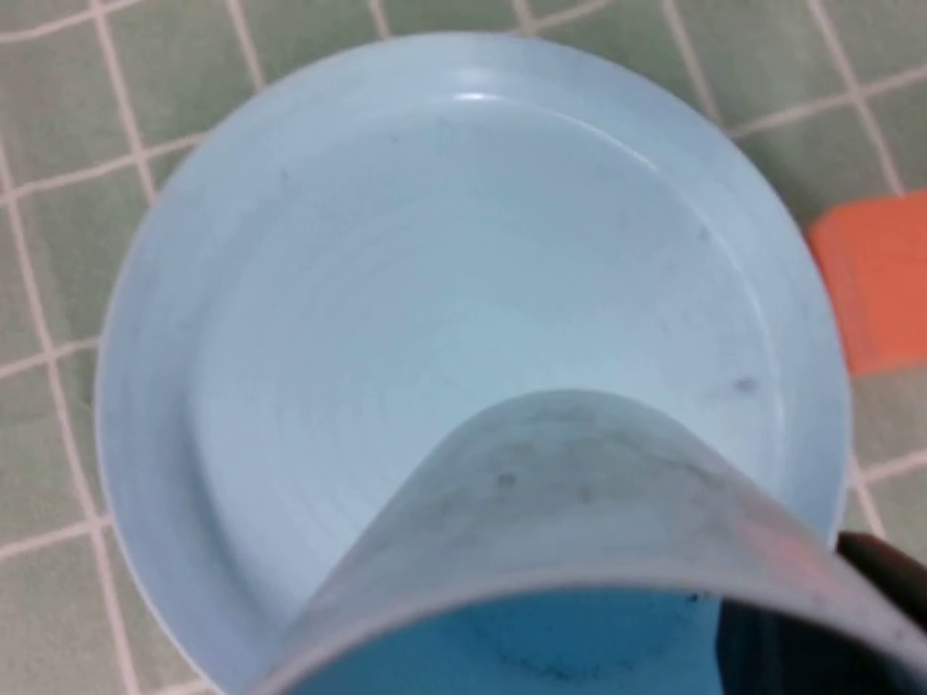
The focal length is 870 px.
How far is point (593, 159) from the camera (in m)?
0.255
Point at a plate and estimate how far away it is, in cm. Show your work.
Position in the image: (435, 259)
Endpoints: (98, 422), (801, 239)
Apparent size = sqrt((801 - 98)^2 + (422 - 239)^2) = 726 px
True size: about 19.9 cm
Depth = focal length * true size / apparent size = 870 * 19.9 / 726 = 23.8 cm
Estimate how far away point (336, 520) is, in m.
0.244
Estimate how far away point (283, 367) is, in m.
0.251
